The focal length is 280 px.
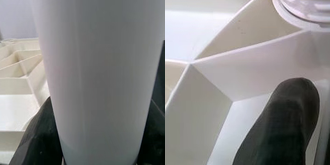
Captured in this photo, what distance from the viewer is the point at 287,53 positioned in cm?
11.2

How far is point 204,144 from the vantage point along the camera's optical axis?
0.444 ft

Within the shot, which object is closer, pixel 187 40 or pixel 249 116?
pixel 249 116

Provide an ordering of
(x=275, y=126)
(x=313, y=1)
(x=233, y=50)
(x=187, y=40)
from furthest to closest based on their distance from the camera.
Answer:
(x=187, y=40) > (x=233, y=50) > (x=313, y=1) > (x=275, y=126)

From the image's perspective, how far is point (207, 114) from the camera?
0.14 metres

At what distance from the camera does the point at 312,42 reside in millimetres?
104

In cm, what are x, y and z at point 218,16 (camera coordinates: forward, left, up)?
(18.1, 1.8, 4.2)

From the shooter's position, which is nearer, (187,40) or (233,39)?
(233,39)

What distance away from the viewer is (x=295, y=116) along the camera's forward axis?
0.07m

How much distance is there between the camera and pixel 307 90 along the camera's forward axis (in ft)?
0.27

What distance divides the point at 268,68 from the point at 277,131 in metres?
0.06

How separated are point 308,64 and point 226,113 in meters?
0.05

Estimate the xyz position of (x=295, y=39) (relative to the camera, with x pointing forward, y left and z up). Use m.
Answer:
(0.105, -0.018, 0.016)

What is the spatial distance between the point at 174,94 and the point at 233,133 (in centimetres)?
3.4

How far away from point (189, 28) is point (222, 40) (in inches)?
2.54

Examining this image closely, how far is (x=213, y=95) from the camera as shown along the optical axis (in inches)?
5.41

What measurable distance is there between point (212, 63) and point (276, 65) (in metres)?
0.03

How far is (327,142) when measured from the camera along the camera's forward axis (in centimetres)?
8.1

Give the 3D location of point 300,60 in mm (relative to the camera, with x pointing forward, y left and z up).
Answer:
(114, -22, 9)

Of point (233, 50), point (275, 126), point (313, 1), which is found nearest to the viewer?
point (275, 126)

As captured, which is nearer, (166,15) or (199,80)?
(199,80)

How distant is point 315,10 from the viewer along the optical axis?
3.71 inches
